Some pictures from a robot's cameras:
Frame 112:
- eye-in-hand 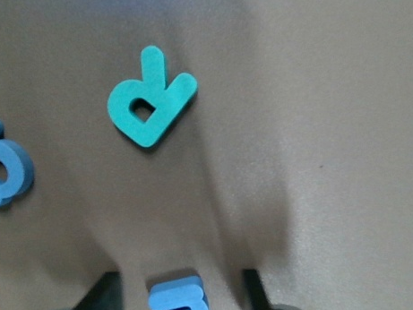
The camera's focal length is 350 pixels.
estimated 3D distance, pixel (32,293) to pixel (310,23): 6 inches
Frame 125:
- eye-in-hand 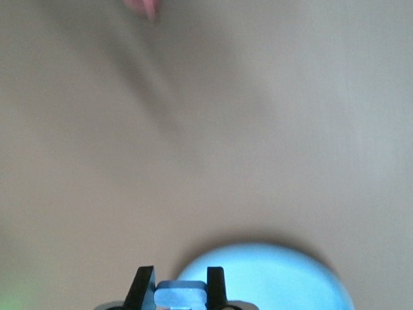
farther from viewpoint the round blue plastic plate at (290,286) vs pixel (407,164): The round blue plastic plate at (290,286)
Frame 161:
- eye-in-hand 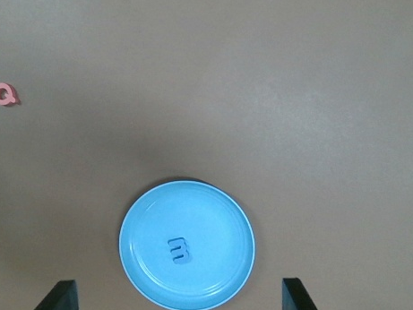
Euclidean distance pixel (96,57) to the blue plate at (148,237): 11 inches
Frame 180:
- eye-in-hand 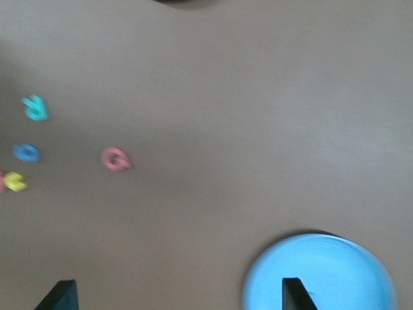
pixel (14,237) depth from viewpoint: 21 inches
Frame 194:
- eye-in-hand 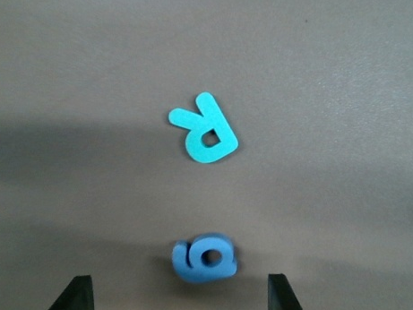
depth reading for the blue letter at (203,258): 8 inches
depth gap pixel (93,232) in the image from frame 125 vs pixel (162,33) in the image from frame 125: 4 inches
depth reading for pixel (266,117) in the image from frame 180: 19 inches
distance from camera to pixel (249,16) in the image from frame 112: 5 inches
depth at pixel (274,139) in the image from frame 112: 6 inches
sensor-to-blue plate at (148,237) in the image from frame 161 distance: 20 inches
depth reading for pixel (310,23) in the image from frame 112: 6 inches
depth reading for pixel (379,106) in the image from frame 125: 11 inches
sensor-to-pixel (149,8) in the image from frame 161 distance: 19 inches
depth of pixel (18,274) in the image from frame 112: 6 inches
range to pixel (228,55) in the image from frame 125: 12 inches
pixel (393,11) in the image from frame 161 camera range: 18 inches
